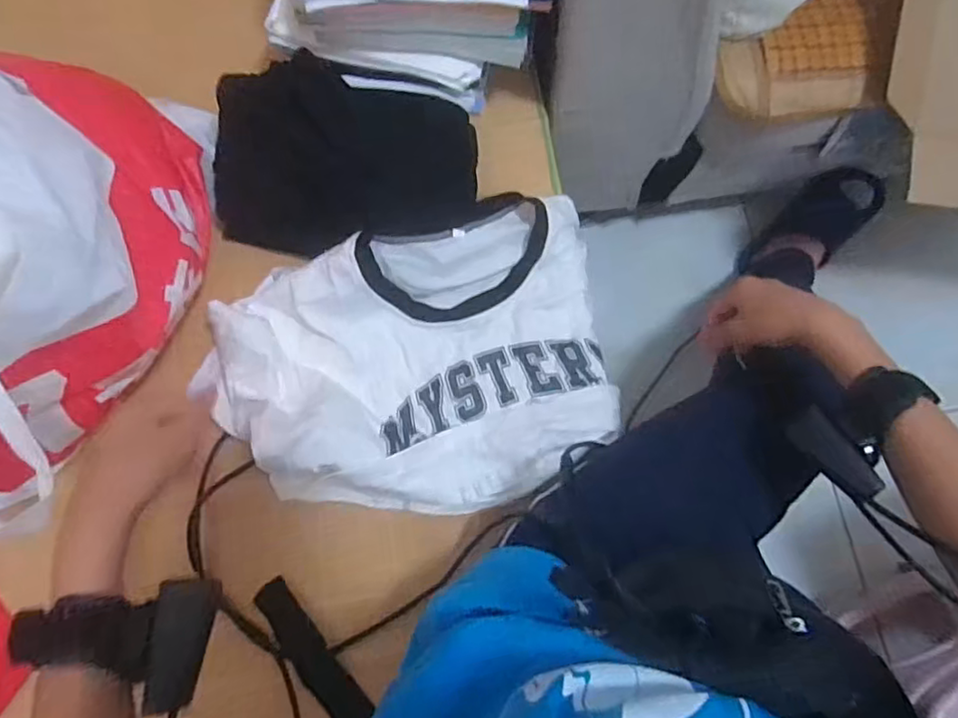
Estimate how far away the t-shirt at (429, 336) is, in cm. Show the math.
Edges: (188, 389), (617, 389)
Physical span ≈ 39.9 cm
Span in the image = 617 - 188 = 429 px
Focal length ≈ 630 px
Depth = focal length × physical span / span in the image = 630 × 39.9 / 429 = 58.6 cm
